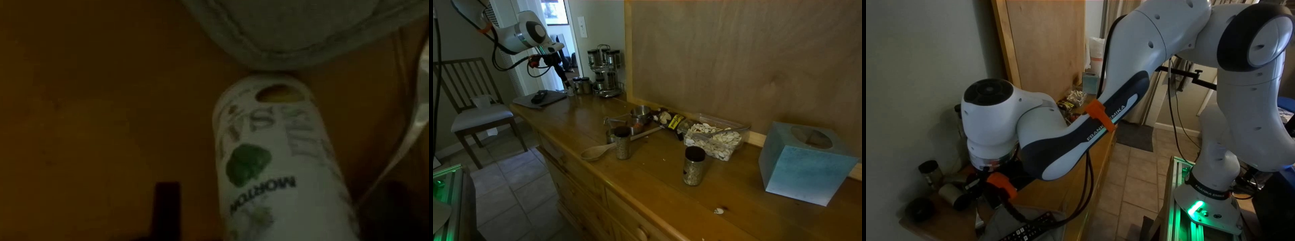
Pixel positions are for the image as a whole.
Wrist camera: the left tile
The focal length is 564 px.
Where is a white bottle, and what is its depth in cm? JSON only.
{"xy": [286, 209], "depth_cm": 15.4}
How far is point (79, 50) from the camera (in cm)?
20.7
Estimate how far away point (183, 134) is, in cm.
23.0
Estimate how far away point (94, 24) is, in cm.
20.0
